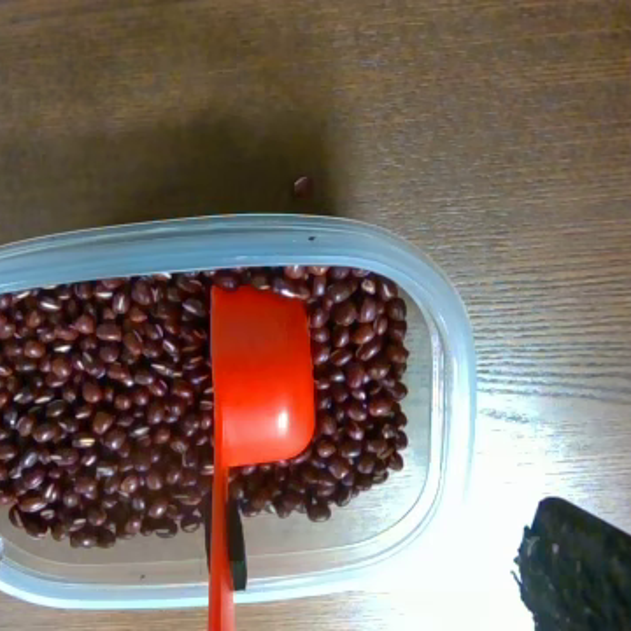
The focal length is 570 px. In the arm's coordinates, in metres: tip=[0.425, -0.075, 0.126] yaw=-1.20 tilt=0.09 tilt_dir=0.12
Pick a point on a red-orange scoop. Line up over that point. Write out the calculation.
Red-orange scoop: pixel (258, 321)
Spot straight below the gripper: (255, 357)
Offset right in the image ~ 0.001 m
Offset up in the image ~ 0.008 m
Image right, in the arm's axes = (cos(yaw), sin(yaw)) = (cos(-1.20), sin(-1.20)) = (0.362, -0.932)
Image up, in the arm's axes = (-sin(yaw), cos(yaw)) = (0.932, 0.362)
Move = offset right * image right + offset up * image up = 0.001 * (0.362, -0.932) + 0.008 * (0.932, 0.362) = (0.008, 0.002) m
Target = tip + move = (0.425, -0.075) + (0.008, 0.002) = (0.433, -0.073) m
Distance to move = sqrt(0.008**2 + 0.002**2) = 0.008 m
Lined up to begin with (within 0.02 m)? 0.008 < 0.02, so yes
